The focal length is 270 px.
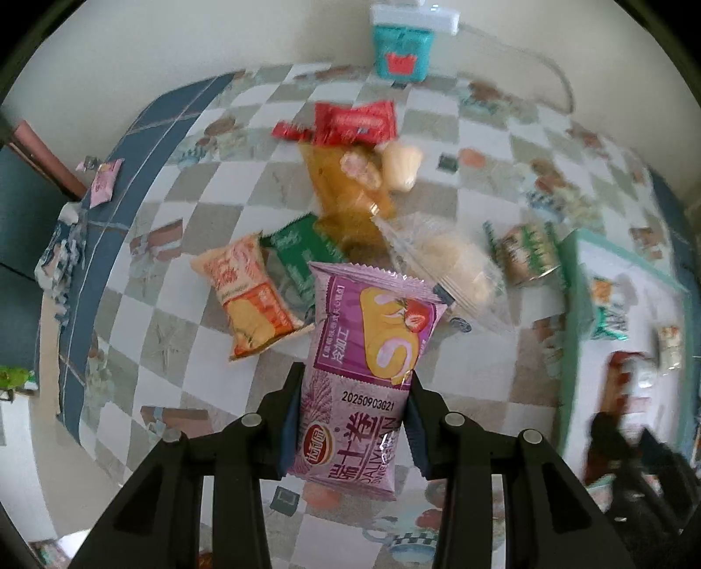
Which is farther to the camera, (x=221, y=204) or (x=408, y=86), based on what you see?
(x=408, y=86)

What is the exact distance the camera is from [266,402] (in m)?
0.085

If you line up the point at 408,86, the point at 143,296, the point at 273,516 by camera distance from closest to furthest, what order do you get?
the point at 273,516 < the point at 143,296 < the point at 408,86

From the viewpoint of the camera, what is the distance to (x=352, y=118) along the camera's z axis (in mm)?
210

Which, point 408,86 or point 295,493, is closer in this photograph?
point 295,493

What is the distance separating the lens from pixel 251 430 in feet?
0.230

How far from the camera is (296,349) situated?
0.644ft

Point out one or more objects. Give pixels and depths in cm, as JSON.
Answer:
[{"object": "purple Swiss-roll packet", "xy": [368, 350], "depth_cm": 8.9}, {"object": "table", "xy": [285, 184], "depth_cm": 24.0}, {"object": "orange packet", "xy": [248, 298], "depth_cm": 17.2}, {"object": "green packet", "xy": [298, 258], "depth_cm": 18.8}]

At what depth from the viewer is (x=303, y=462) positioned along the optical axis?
3.46 inches

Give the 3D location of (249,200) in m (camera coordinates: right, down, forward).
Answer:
(-0.098, -0.098, 0.238)

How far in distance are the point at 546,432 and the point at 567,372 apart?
5.3cm

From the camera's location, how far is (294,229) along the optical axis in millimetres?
196

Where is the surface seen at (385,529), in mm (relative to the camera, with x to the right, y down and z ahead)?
(27, 174, 148)

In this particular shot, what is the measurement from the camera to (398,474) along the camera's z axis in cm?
16.4

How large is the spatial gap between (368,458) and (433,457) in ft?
0.108

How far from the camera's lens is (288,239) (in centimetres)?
19.4

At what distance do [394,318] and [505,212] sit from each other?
0.645 feet

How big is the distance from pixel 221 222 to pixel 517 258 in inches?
10.42
